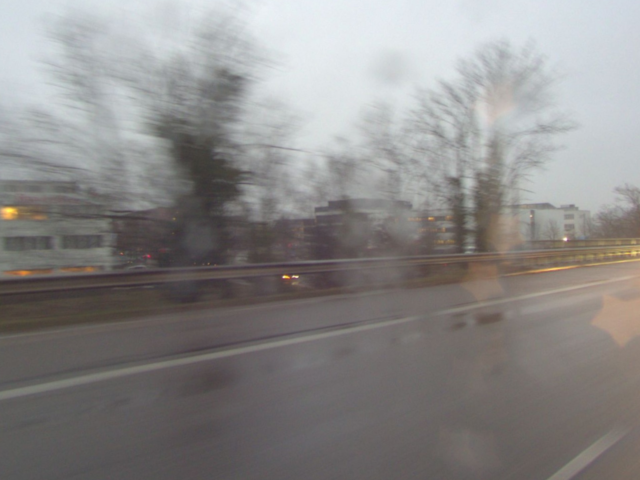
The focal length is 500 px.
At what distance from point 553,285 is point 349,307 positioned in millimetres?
7242

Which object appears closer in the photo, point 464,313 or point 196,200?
point 464,313

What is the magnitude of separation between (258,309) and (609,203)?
5925cm

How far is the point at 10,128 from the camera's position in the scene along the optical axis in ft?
44.3

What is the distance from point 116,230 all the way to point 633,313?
50.5 feet

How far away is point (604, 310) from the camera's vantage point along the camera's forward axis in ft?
32.0

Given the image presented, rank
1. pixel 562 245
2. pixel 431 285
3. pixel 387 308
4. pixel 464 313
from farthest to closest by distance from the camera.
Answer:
pixel 562 245, pixel 431 285, pixel 387 308, pixel 464 313

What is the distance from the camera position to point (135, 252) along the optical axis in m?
16.6

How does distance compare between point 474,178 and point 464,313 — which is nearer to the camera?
point 464,313

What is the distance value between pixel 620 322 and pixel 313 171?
19074 millimetres

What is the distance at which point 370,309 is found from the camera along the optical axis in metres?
9.80

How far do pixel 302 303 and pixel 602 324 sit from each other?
532 centimetres

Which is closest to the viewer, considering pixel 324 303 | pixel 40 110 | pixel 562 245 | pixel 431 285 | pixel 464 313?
pixel 464 313

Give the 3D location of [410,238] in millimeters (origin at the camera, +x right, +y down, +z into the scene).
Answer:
(4302, -58, 24199)

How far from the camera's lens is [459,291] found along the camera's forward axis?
41.2ft

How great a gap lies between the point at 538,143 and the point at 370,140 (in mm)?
8027

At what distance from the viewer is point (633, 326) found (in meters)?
8.22

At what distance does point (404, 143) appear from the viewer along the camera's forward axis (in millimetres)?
25134

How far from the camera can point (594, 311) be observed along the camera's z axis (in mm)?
9430

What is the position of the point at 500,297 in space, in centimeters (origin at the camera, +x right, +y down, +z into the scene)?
(399, 123, 1137)

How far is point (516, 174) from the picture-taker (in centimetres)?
2571

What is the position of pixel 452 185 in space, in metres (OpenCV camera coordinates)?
(6.32, -2.56, 24.41)
